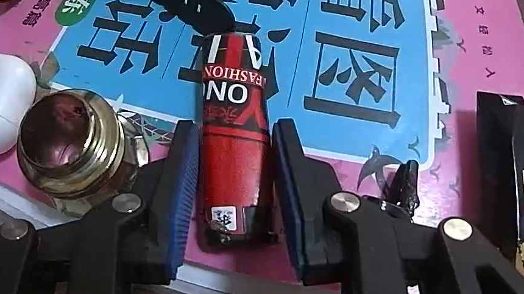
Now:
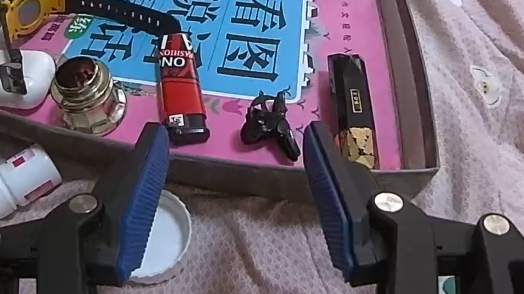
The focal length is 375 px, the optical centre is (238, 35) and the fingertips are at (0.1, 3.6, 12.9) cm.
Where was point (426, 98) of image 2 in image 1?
out of view
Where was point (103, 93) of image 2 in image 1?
[105, 158]
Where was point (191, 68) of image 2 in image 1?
[257, 108]
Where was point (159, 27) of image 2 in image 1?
[202, 16]
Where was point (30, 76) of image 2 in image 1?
out of view
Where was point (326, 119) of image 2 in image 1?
[470, 201]
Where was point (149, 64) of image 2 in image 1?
[187, 84]
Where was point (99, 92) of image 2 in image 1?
[98, 158]
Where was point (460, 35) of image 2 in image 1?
out of view
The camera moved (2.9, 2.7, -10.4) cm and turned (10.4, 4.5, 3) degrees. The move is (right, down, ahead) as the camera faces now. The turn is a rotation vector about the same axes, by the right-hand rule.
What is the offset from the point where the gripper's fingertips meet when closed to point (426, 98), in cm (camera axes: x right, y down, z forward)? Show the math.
In image 1: out of view, so can't triangulate
Depth by eye ≈ 18.1 cm
Right of the camera ≈ 10.1 cm
Down from the camera ≈ 3.4 cm
From the fingertips = (right, down, depth) - fingertips = (10.1, 3.4, 18.1) - (0.1, 3.6, 12.9) = (10.0, -0.2, 5.2) cm
Is that point where the fingertips would close? no
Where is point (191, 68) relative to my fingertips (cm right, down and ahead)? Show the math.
In image 1: (257, 108)
Lens distortion: small
Corrected for the turn = (257, 108) rotated by (-10.4, -4.5, -3) degrees = (234, 182)
Parallax in y = 182 - 68 = 114 px
Pixels from centre = 182 - 35 = 147 px
Depth = (focal length * move down - pixels from centre * move ahead) / parallax = (375 * 2.7 - 147 * (-10.4)) / 114 = (1012.5 - (-1528.8)) / 114 = 2541.3 / 114 = 22.3 cm
Right of the camera = (x - centre x) * depth / focal length = (191 - 238) * 22.3 / 375 = -2.8 cm
Down from the camera = (y - centre y) * depth / focal length = (68 - 35) * 22.3 / 375 = 2.0 cm
From the fingertips = (right, down, depth) - fingertips = (-2.8, 2.0, 22.3) - (0.1, 3.6, 12.9) = (-2.9, -1.6, 9.4) cm
Is that point where the fingertips would close? no
